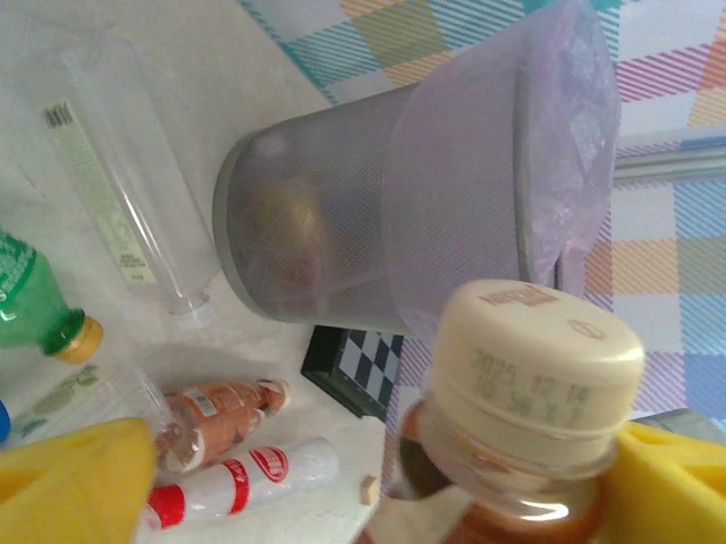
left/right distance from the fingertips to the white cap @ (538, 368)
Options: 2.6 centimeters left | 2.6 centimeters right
2.6 centimeters right
